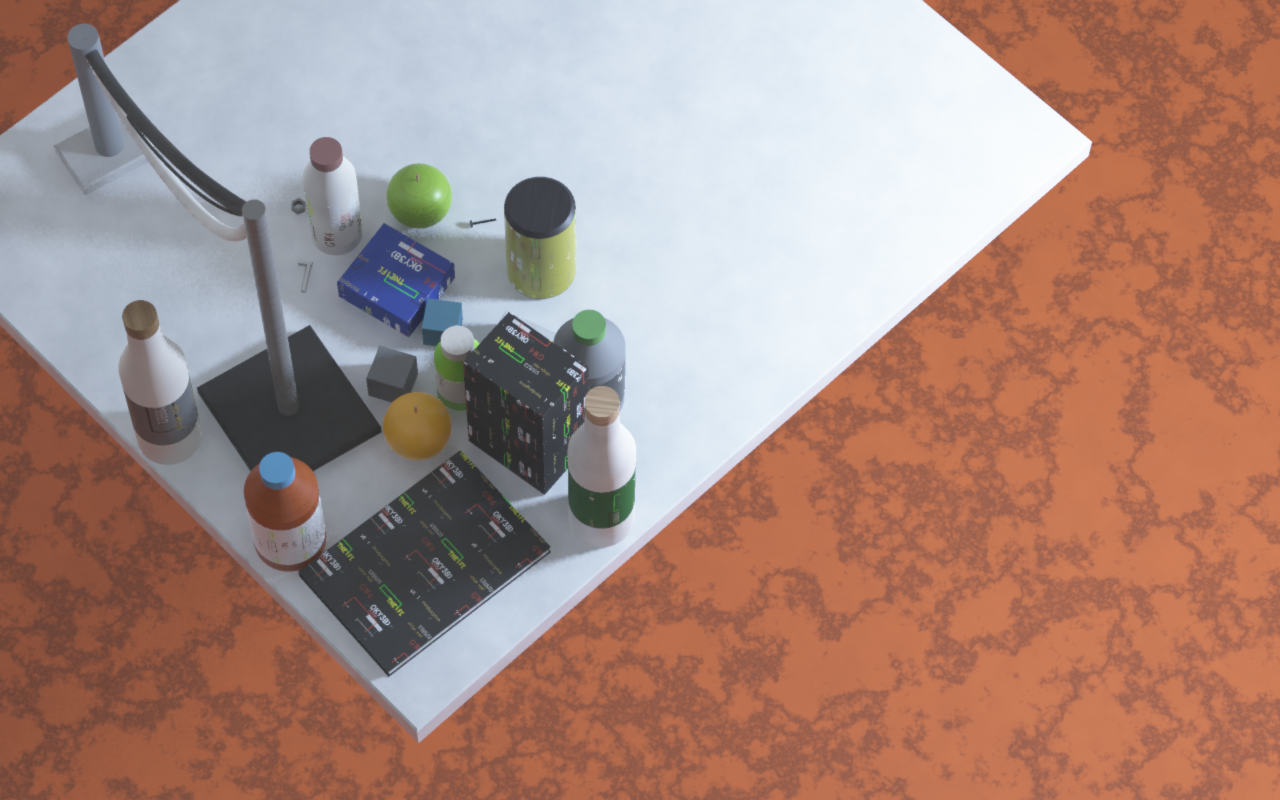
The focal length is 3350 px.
Between the surface at <817, 650> and the bottle seen at <157, 389>, which is further from where the shot was taken? -> The surface at <817, 650>.
Quick one: depth of the surface at <823, 794>? -> 3.70m.
What depth does the camera see the book seen at <424, 562> at? -> 3.02m.
Which is farther from the spot the photo was taken from, the surface at <1129, 62> or the surface at <479, 438>? -> The surface at <1129, 62>.
I want to know how far the box seen at <524, 401> is from the camera. -> 2.93m.
Tell me how far into the scene the surface at <959, 724> sits, measured from the camera. -> 3.74m.
